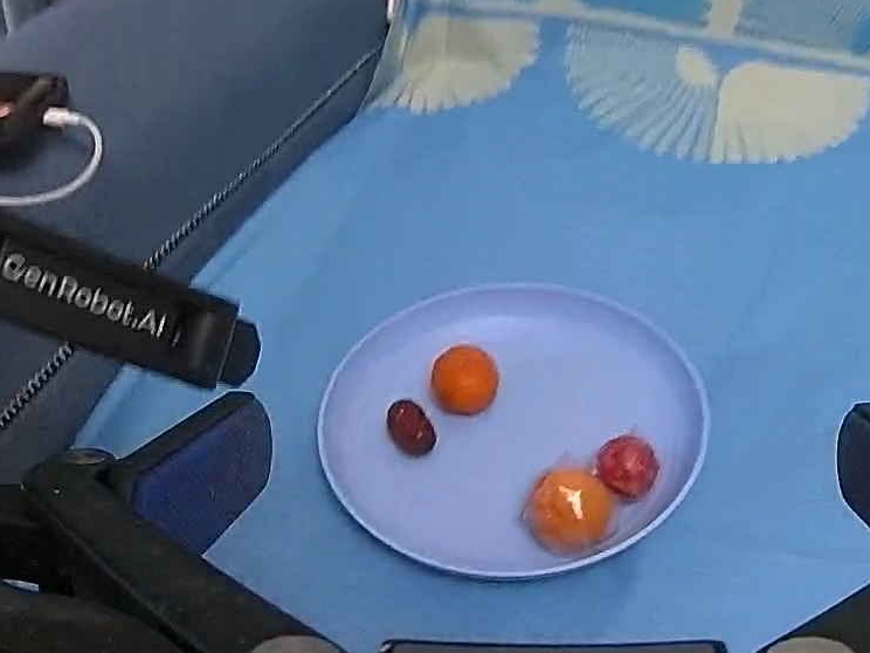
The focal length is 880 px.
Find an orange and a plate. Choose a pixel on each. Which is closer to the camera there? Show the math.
Orange: at (572, 510), depth ~ 38.2 cm
Plate: at (585, 373), depth ~ 48.2 cm
Compare the depths: 38.2 < 48.2
Closer: orange
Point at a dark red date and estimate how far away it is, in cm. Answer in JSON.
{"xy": [409, 431], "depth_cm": 43.6}
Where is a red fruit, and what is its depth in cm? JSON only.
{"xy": [623, 464], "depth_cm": 40.8}
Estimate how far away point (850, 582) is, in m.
0.370
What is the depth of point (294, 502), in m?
0.415
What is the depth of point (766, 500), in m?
0.415
